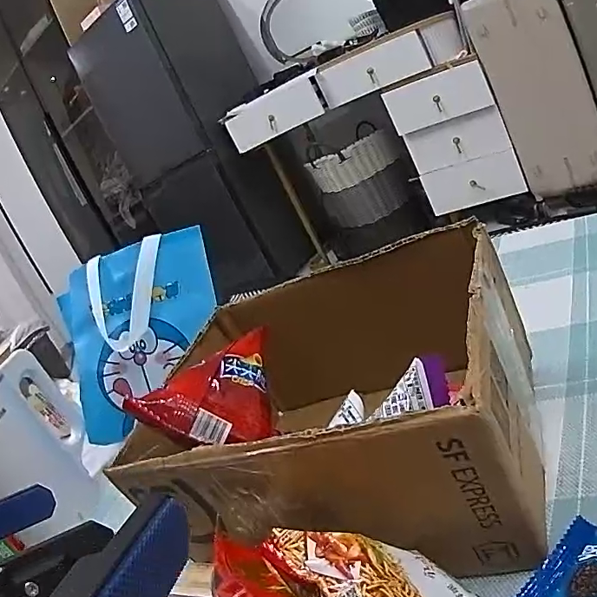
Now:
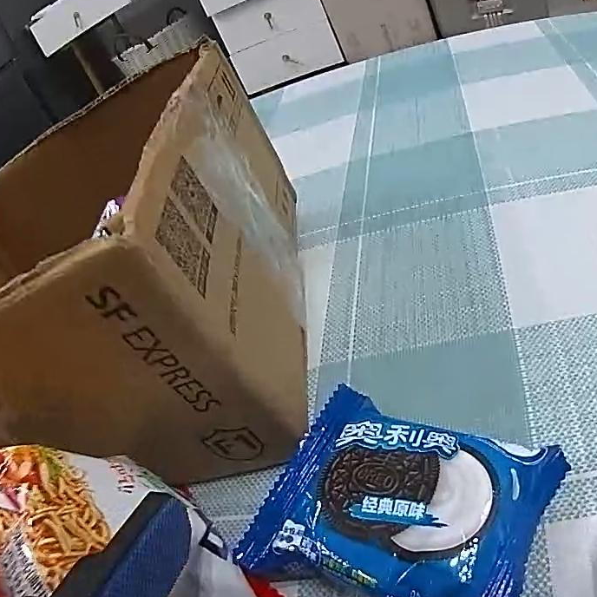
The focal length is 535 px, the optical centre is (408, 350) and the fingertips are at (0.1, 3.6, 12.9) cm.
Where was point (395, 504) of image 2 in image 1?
out of view
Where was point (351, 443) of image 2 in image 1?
[591, 559]
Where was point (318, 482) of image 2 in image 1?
[566, 584]
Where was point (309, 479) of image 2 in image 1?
[557, 581]
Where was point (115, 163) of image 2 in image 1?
[396, 314]
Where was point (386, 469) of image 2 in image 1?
out of view
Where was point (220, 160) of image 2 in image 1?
[504, 337]
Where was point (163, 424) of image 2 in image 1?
[447, 532]
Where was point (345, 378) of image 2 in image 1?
[577, 511]
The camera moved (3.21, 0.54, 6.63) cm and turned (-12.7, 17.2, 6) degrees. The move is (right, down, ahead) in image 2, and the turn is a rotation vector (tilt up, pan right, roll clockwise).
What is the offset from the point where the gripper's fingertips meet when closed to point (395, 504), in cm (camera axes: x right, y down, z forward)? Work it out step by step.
Same point in image 1: out of view, so can't triangulate
Depth by eye ≈ 12.7 cm
Right of the camera = (x - centre x) × depth / focal length = (395 - 408) × 12.7 / 535 = -0.3 cm
Down from the camera = (y - centre y) × depth / focal length = (504 - 350) × 12.7 / 535 = 3.7 cm
Offset = (right, down, depth) - fingertips = (-0.3, 3.7, 12.7) - (0.1, 3.6, 12.9) = (-0.4, 0.1, -0.2) cm
Would the fingertips close on that exact spot? yes
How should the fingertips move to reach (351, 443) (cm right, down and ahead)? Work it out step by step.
Same point in image 1: (591, 559)
Lens distortion: too large to triangulate
Depth by eye ≈ 14.5 cm
Right of the camera = (x - centre x) × depth / focal length = (351 - 408) × 14.5 / 535 = -1.5 cm
Down from the camera = (y - centre y) × depth / focal length = (443 - 350) × 14.5 / 535 = 2.5 cm
Offset = (right, down, depth) - fingertips = (-1.5, 2.5, 14.5) - (0.1, 3.6, 12.9) = (-1.6, -1.1, 1.6) cm
Would the fingertips close on that exact spot? no
